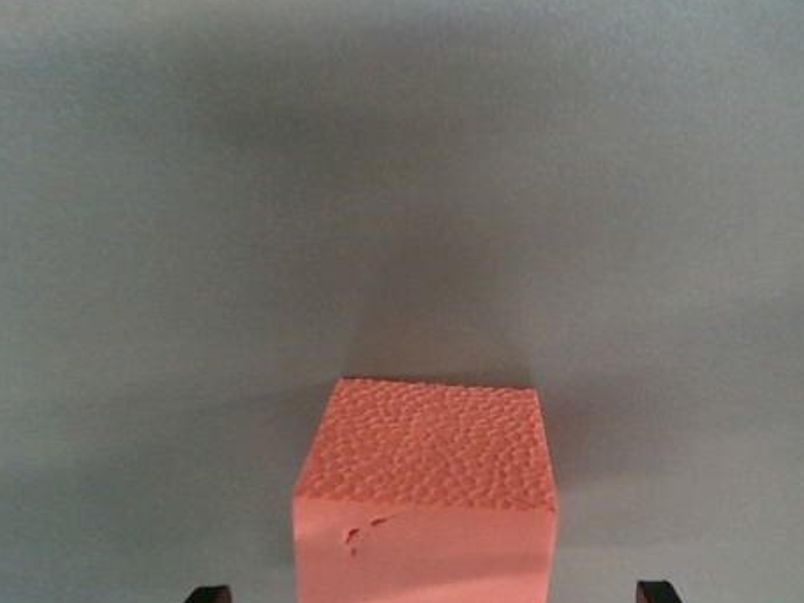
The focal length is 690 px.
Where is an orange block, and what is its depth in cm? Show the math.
Pixel: (424, 506)
Edges: (295, 537), (552, 547)
Apparent span = sqrt((552 - 295)**2 + (547 - 537)**2) = 257 px
Actual span ~ 6.0 cm
Depth = focal length * actual span / apparent span = 690 * 6.0 / 257 = 16.1 cm
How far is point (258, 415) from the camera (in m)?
0.212
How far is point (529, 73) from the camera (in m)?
0.171
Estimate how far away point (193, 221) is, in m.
0.187
